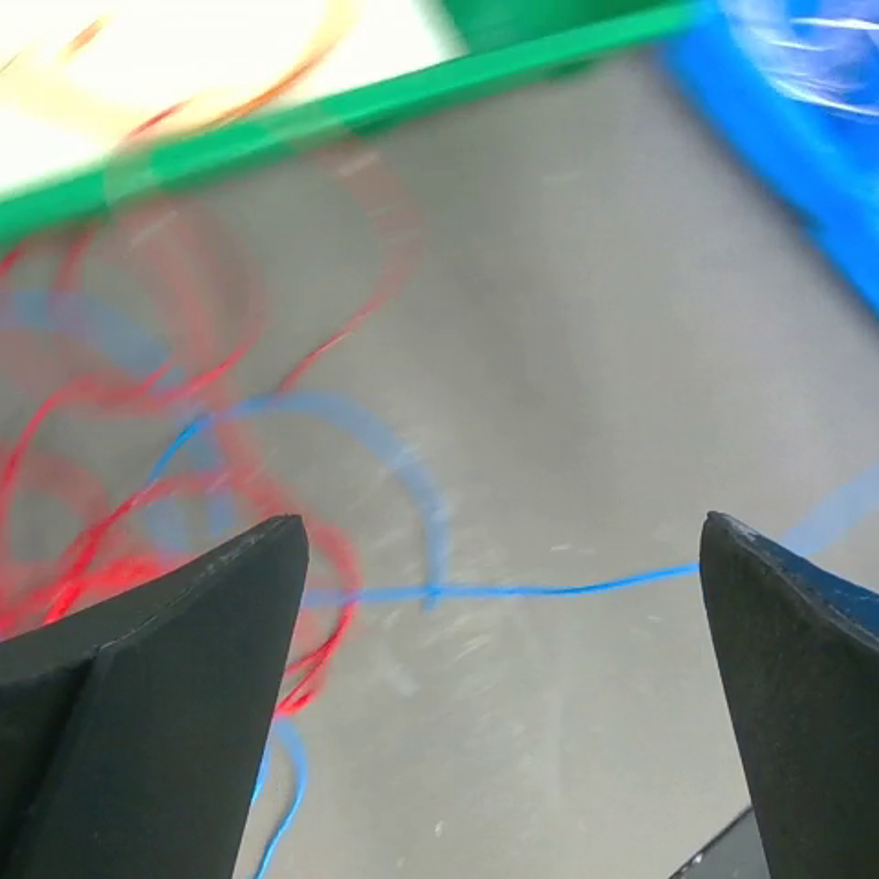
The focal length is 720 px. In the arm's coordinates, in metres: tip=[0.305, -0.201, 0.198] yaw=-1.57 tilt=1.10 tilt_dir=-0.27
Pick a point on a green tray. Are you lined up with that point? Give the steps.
Green tray: at (522, 54)
Spot straight below the gripper: (307, 545)
Gap right in the image ≈ 0.066 m
Gap up in the image ≈ 0.208 m
Image right, in the arm's axes = (cos(yaw), sin(yaw)) = (cos(-1.57), sin(-1.57)) = (0.001, -1.000)
Image up, in the arm's axes = (-sin(yaw), cos(yaw)) = (1.000, 0.001)
Move = gap right × image right + gap up × image up = 0.066 × (0.001, -1.000) + 0.208 × (1.000, 0.001) = (0.208, -0.066) m
Target = tip + move = (0.305, -0.201) + (0.208, -0.066) = (0.513, -0.267) m
Distance to move = √(0.208² + (-0.066)²) = 0.218 m
Lined up (within 0.02 m)? 0.218 ≥ 0.02, so no
